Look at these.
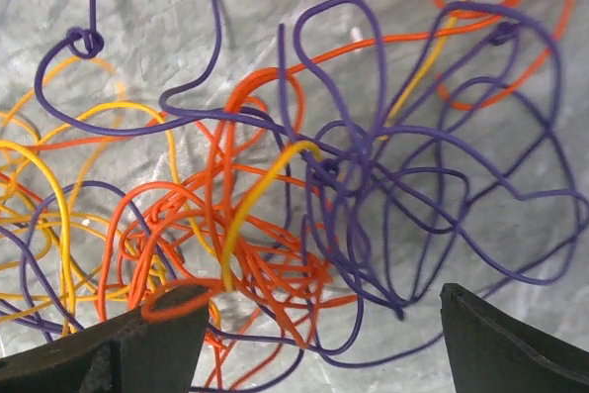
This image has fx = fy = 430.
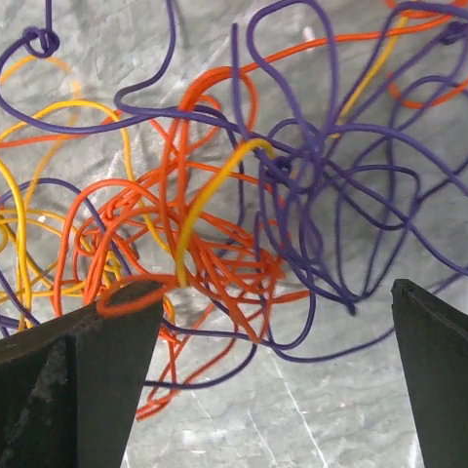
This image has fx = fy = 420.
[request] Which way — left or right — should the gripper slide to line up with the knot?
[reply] Left
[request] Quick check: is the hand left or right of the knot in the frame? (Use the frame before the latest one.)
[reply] Right
